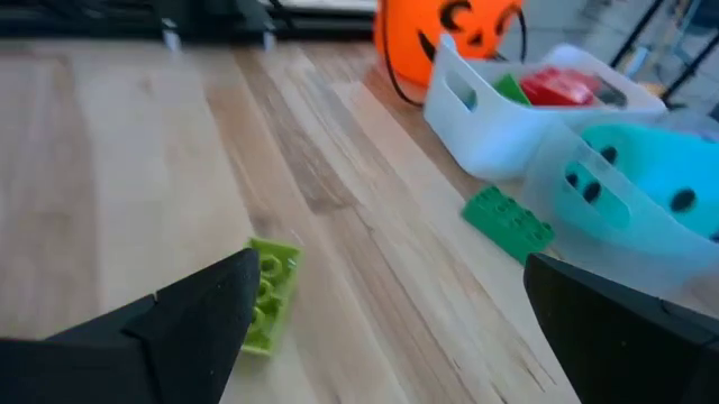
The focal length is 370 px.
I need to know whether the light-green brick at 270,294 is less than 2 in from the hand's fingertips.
no
